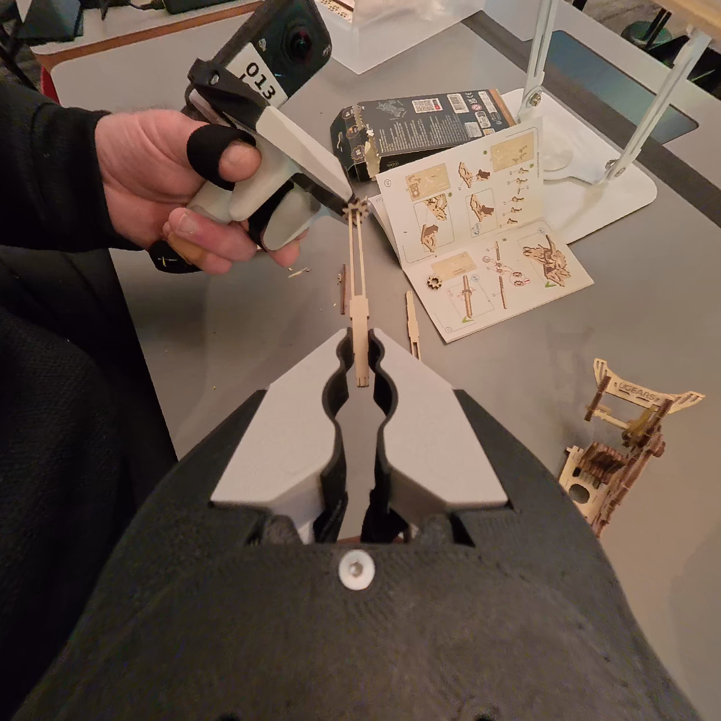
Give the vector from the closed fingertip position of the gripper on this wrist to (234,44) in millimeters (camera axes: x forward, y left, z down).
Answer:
(52, 85, -198)

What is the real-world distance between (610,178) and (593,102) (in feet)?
0.55

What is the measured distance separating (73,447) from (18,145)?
7.19 inches

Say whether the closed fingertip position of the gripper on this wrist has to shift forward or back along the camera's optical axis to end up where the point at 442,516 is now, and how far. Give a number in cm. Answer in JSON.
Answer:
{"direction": "back", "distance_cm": 9.2}

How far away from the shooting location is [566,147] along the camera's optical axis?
1.160ft

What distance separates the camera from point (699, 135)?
374 millimetres

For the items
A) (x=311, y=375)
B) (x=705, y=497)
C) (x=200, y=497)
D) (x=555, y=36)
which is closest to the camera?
(x=200, y=497)

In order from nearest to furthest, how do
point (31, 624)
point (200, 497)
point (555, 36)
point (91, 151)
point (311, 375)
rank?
point (200, 497) < point (311, 375) < point (31, 624) < point (91, 151) < point (555, 36)

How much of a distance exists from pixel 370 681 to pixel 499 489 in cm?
4.2

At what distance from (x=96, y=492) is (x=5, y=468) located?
0.177ft

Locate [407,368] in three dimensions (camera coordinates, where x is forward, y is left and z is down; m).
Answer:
(0.104, -0.016, 0.003)

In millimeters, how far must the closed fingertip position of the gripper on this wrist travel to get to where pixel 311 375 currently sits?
58

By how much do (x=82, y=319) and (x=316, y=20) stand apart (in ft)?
1.01

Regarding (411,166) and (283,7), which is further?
(411,166)

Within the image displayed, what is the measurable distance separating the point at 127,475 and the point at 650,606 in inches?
14.92

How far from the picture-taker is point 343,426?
0.808ft

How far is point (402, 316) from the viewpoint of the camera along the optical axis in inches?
11.14

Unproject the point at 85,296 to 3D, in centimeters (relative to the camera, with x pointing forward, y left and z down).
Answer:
(28.9, 26.3, -6.1)

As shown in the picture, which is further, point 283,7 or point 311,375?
point 283,7

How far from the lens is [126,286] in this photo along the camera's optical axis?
0.29 m

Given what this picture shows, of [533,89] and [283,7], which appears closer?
[283,7]

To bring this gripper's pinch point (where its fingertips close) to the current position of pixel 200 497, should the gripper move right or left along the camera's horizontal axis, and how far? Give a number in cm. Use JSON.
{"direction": "left", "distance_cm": 3.4}

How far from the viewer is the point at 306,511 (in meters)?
0.07

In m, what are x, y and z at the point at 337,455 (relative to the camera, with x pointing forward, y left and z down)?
(0.073, 0.006, 0.023)

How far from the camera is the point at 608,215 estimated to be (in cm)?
32.3

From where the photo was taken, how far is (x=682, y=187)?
13.49 inches

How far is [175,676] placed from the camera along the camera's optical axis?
0.04 meters
